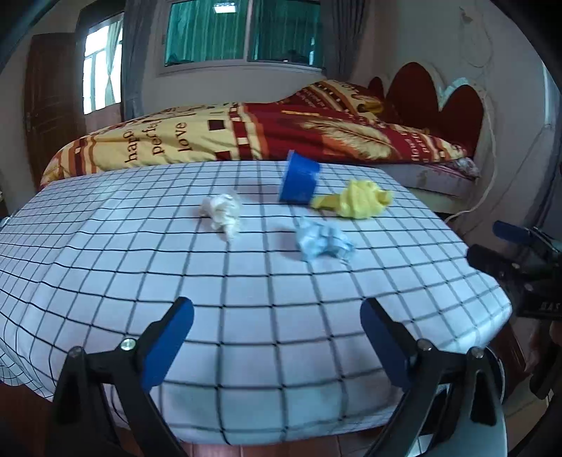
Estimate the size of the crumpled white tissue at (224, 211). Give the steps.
Actual size: about 5.2 cm
Edges: (211, 225), (238, 198)
Apparent size = sqrt((238 - 211)^2 + (225 - 198)^2) = 38 px
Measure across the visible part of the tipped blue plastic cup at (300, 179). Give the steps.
Actual size: about 5.0 cm
Edges: (283, 176), (317, 183)
Apparent size = sqrt((317 - 283)^2 + (183 - 176)^2) = 35 px
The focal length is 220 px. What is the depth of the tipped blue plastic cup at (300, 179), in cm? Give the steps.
Distance from the camera = focal length * actual size / apparent size = 220 * 5.0 / 35 = 31.4 cm
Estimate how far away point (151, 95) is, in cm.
144.1
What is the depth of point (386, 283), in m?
0.215
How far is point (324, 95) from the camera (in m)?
1.290
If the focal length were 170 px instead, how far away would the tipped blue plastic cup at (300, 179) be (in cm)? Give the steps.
Distance from the camera = focal length * actual size / apparent size = 170 * 5.0 / 35 = 24.3 cm
